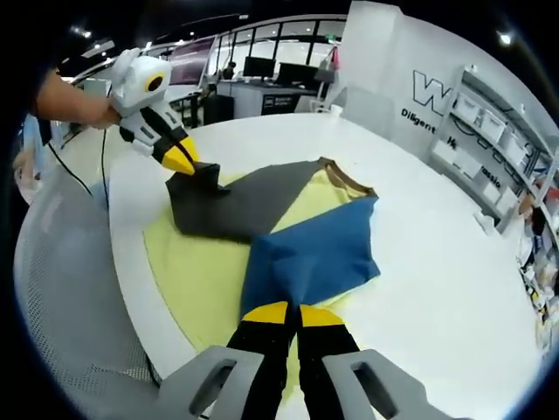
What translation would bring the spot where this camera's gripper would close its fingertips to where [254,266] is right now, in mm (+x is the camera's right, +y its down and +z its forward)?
(-54, 2, 88)

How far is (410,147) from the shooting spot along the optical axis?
198.6 cm

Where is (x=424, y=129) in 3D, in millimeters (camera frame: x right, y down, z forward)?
(1764, -1160, 1734)

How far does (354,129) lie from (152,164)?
0.884 meters

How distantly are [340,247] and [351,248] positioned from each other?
17 mm

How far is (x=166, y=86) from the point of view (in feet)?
0.511

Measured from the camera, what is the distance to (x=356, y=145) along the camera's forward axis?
643 mm

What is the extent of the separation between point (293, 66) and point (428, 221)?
3.617m

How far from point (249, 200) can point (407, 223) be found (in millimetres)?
340

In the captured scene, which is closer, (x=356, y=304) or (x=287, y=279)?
(x=287, y=279)

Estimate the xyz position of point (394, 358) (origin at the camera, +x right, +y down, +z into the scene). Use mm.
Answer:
(135, 181, 160)

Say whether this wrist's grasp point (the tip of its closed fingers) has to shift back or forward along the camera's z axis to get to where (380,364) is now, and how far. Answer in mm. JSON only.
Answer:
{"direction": "back", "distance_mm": 84}

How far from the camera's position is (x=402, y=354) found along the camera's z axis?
0.162m

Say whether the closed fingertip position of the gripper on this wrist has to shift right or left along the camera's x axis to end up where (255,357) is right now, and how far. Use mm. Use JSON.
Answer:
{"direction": "left", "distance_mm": 24}

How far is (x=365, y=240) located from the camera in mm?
263

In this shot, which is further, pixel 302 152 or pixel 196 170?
pixel 302 152

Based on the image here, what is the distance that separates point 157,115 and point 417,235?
519mm

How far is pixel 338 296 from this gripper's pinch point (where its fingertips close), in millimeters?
113

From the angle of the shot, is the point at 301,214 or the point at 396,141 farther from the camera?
the point at 396,141

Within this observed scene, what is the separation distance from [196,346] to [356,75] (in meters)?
2.880

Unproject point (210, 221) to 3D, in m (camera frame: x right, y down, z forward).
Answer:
(-0.117, 0.005, 0.257)

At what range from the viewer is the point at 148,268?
193 millimetres

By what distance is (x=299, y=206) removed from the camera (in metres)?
0.326

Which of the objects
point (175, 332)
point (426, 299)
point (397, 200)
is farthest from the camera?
point (397, 200)

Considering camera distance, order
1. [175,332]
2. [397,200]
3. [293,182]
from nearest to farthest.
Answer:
[175,332]
[293,182]
[397,200]

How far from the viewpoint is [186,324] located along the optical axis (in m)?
0.159

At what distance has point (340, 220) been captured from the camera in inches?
11.98
